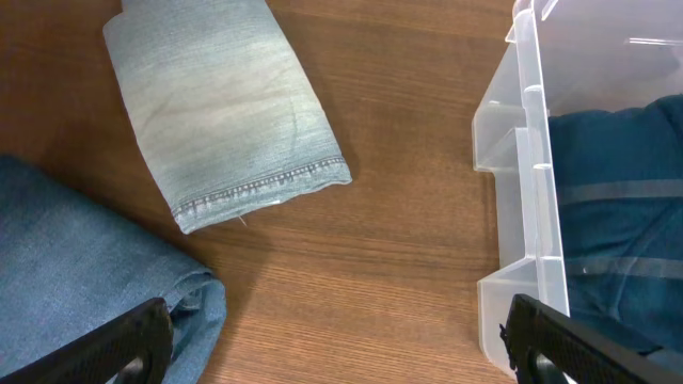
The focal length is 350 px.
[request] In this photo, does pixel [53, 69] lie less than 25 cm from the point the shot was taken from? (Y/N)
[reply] N
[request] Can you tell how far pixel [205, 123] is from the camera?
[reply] About 29.8 cm
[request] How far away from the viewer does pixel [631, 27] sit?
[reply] About 25.1 cm
